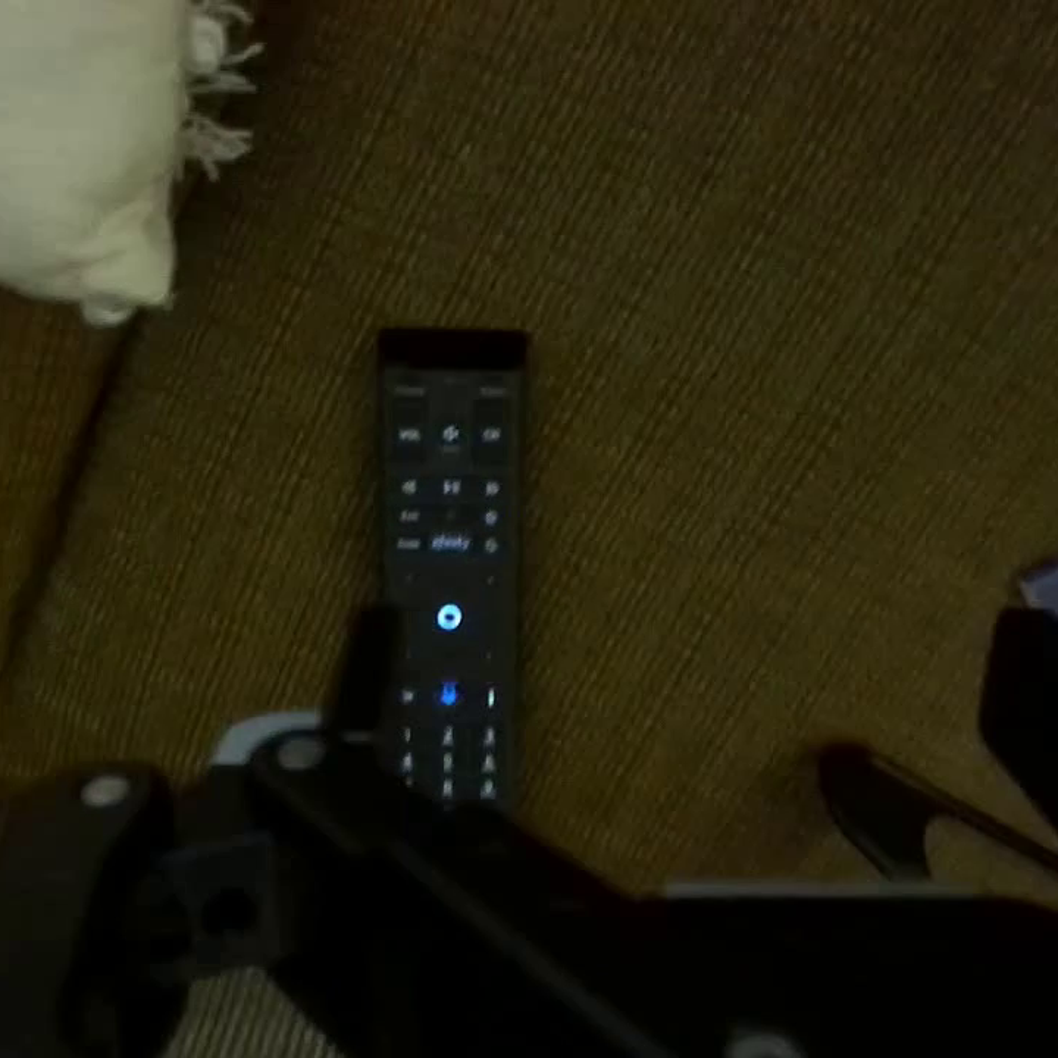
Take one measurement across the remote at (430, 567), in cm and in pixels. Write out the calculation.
Physical span ≈ 4.5 cm
Opposite edges: (380, 566), (519, 569)
Span in the image = √((519 - 380)² + (569 - 566)²) = 139 px
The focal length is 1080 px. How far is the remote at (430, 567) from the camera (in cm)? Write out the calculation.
Depth = focal length × physical span / span in the image = 1080 × 4.5 / 139 = 35.0 cm
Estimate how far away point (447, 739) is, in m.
0.364
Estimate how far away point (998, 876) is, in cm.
39.1
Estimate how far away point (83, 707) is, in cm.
38.0
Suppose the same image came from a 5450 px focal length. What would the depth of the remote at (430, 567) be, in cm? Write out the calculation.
Depth = focal length × physical span / span in the image = 5450 × 4.5 / 139 = 176.4 cm
